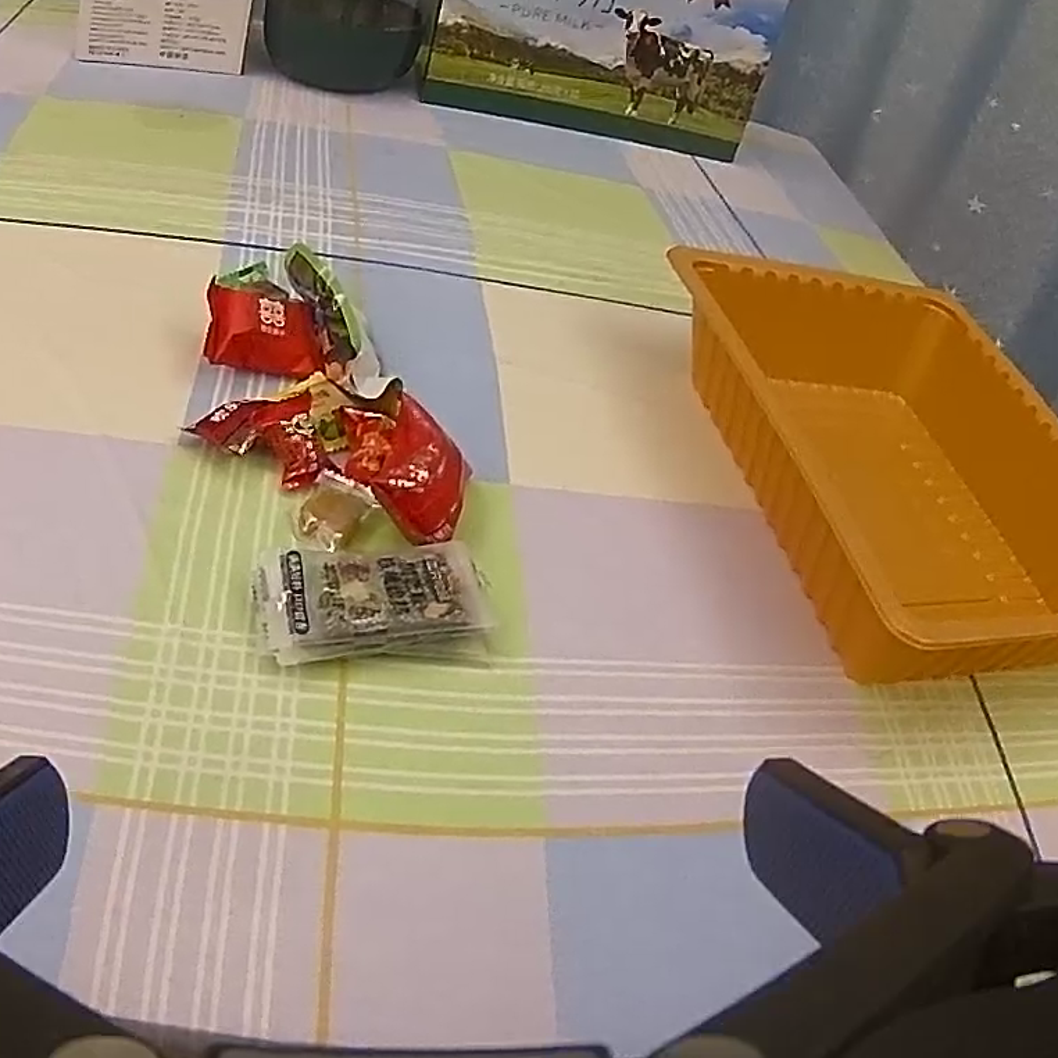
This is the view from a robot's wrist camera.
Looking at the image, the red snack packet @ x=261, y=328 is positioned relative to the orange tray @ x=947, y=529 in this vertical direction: up.
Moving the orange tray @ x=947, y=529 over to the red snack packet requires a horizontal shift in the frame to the left.
